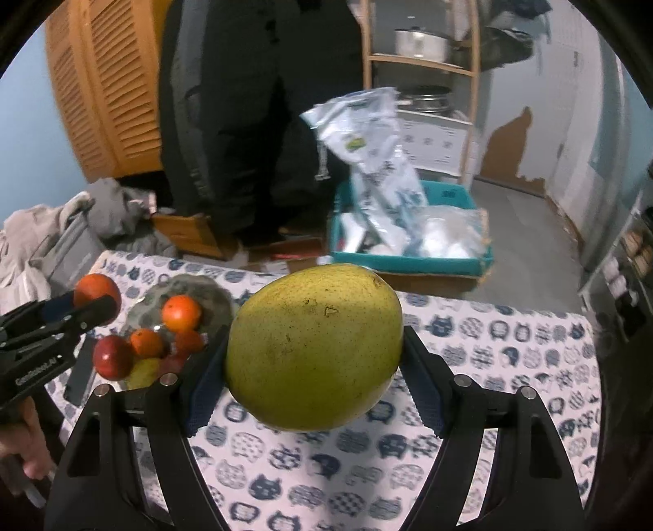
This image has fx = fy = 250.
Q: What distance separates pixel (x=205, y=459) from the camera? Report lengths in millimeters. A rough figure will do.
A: 229
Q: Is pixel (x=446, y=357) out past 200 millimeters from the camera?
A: Yes
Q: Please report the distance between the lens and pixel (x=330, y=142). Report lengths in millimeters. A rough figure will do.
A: 421
